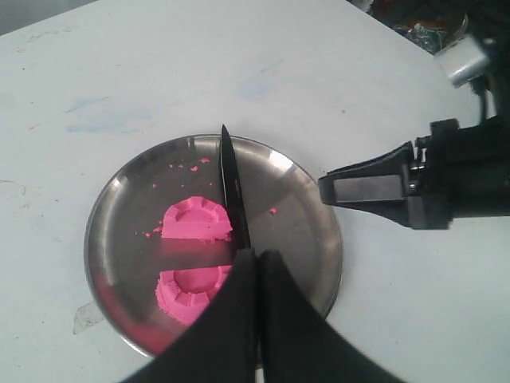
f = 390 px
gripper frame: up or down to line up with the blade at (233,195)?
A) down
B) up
A)
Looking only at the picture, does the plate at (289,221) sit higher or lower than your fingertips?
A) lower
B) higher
B)
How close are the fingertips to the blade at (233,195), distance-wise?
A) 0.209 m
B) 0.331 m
B)
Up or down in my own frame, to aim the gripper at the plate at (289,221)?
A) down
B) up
A)
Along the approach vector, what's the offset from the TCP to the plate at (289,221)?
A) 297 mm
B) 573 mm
A)
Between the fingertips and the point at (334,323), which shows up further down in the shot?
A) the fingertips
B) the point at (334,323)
B)
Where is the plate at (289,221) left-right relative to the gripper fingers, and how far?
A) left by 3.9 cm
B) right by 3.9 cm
B)
